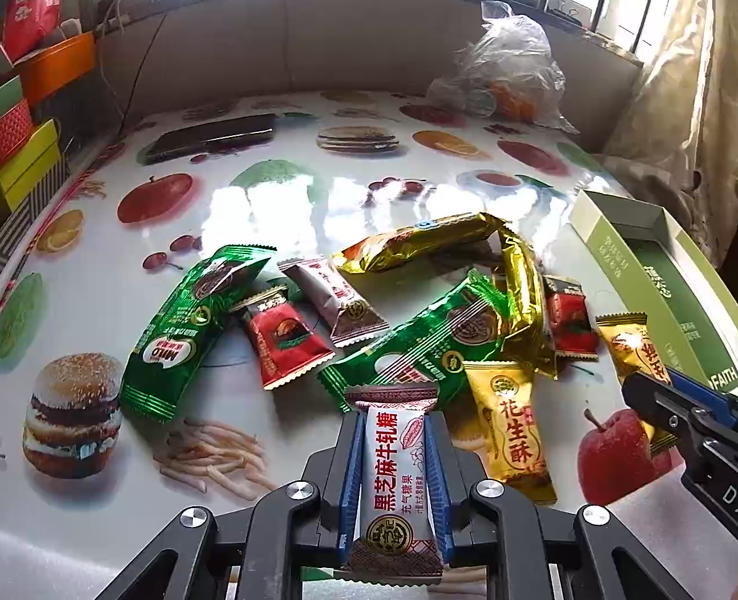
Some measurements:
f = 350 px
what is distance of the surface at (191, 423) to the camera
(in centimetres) The distance from the camera to the surface at (191, 423) is 15.7 cm.
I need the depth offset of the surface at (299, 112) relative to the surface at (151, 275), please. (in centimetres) Seen from the camera, the surface at (299, 112) lies further off than the surface at (151, 275) by about 21.4 cm.
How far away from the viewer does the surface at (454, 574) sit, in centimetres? From where the picture was taken, the surface at (454, 574) is about 11.7 cm away.
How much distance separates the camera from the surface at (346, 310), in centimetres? The camera is separated from the surface at (346, 310) by 18.5 cm.
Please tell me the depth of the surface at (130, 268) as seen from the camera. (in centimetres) In this image, the depth of the surface at (130, 268) is roughly 22.6 cm.
